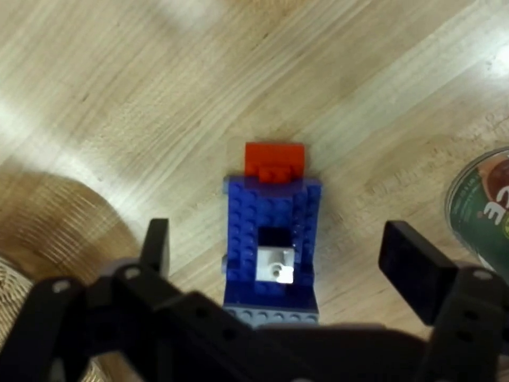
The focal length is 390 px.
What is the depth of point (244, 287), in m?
0.210
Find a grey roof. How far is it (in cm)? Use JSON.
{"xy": [273, 317], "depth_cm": 19.3}
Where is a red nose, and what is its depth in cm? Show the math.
Pixel: (274, 158)
Edge pixels: (244, 162), (305, 164)
Apparent size = √((305 − 244)² + (164 − 162)²) = 61 px
Physical size ≈ 3.2 cm
Depth = focal length × physical size / apparent size = 390 × 3.2 / 61 = 20.5 cm
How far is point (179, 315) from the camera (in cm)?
8.8
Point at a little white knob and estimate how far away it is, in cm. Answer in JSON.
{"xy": [274, 267], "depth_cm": 17.3}
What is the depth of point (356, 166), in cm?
22.3
